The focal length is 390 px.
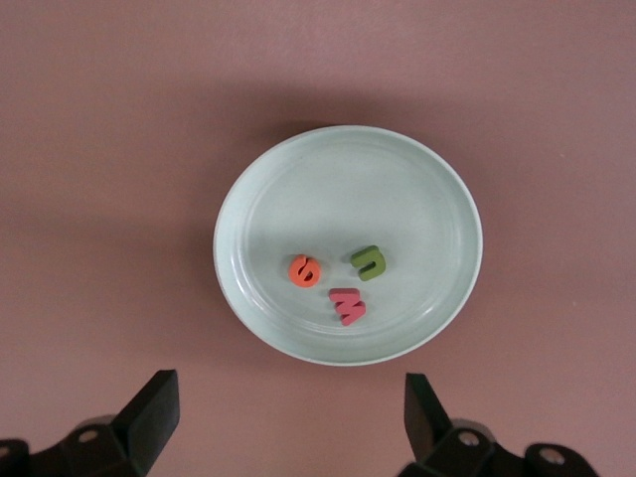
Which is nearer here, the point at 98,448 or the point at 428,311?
the point at 98,448

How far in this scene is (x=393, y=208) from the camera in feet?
0.96

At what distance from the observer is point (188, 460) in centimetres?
42.0

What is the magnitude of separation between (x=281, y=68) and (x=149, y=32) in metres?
0.09

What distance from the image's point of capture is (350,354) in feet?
1.07

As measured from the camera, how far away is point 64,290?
0.34m

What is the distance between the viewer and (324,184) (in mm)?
285

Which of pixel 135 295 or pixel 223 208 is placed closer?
pixel 223 208

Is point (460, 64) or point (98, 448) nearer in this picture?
point (98, 448)

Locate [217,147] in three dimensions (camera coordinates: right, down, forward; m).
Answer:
(-0.075, -0.067, 0.280)

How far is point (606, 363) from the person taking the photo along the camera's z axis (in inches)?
13.78

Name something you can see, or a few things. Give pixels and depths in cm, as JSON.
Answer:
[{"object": "green plate", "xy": [417, 199], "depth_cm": 28.8}]

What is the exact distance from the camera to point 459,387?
367 millimetres

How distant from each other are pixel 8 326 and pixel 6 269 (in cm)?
6.2

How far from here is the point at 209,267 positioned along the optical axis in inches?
12.66

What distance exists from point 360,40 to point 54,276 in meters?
0.31

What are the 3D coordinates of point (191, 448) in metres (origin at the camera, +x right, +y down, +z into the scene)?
(-0.140, 0.225, 0.412)

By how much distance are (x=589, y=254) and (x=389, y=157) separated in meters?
0.19
